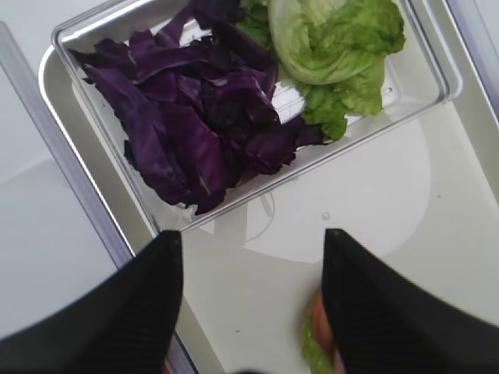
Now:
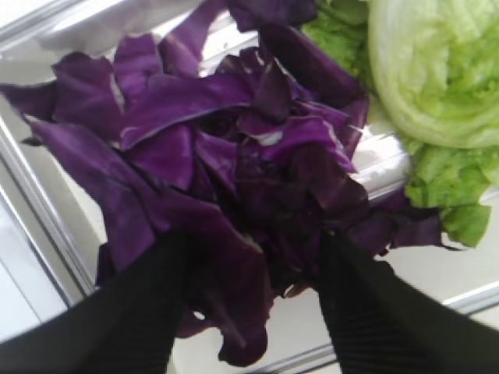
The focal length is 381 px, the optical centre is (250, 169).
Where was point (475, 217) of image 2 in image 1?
[339, 125]
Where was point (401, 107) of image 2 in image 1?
[291, 63]
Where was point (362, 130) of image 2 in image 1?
[276, 84]
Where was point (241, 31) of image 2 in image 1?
[202, 29]
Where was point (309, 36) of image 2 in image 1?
[240, 28]
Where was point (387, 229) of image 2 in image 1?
[292, 137]
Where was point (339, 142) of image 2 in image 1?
[262, 90]
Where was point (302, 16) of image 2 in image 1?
[235, 18]
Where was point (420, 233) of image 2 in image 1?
[310, 136]
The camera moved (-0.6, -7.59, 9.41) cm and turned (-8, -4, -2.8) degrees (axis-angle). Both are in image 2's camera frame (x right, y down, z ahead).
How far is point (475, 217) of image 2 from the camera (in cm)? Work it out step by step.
In image 1: (339, 125)
Lens distortion: small
With the camera's turn undone = (339, 125) rotated by (8, 4, 2.8) degrees = (374, 74)
Parallax in y = 74 - 217 = -143 px
Pixels from centre = 74 - 169 = -95 px
Depth = (focal length · move down - pixels from centre · move ahead) / parallax = (381 · (-7.59) - (-95) · 9.41) / (-143) = (-2891.79 - (-893.95)) / (-143) = -1997.84 / (-143) = 14.0 cm
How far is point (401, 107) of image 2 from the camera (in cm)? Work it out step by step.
In image 1: (291, 63)
Lens distortion: small
With the camera's turn undone = (291, 63) rotated by (8, 4, 2.8) degrees = (328, 4)
Parallax in y = 4 - 107 = -103 px
Pixels from centre = 4 - 169 = -165 px
Depth = (focal length · move down - pixels from centre · move ahead) / parallax = (381 · (-7.59) - (-165) · 9.41) / (-103) = (-2891.79 - (-1552.65)) / (-103) = -1339.14 / (-103) = 13.0 cm
